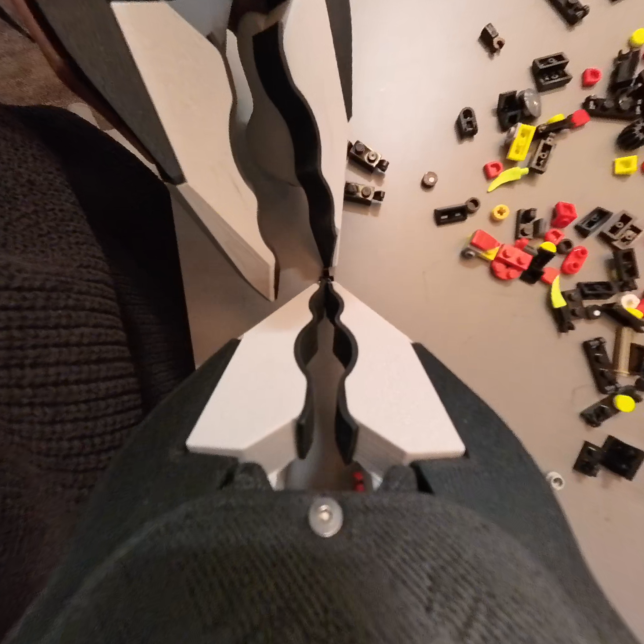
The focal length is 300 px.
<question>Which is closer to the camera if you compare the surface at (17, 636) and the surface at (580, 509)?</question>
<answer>The surface at (17, 636).</answer>
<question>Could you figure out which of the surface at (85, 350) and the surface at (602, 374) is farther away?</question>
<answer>The surface at (602, 374).</answer>
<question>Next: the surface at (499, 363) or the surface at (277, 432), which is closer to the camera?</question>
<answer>The surface at (277, 432).</answer>
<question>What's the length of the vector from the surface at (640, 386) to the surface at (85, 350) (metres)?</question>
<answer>Approx. 0.252 m.</answer>
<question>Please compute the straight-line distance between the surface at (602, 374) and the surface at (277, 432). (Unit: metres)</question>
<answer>Approx. 0.175 m.</answer>
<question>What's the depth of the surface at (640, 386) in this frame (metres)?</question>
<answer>Approx. 0.152 m.</answer>
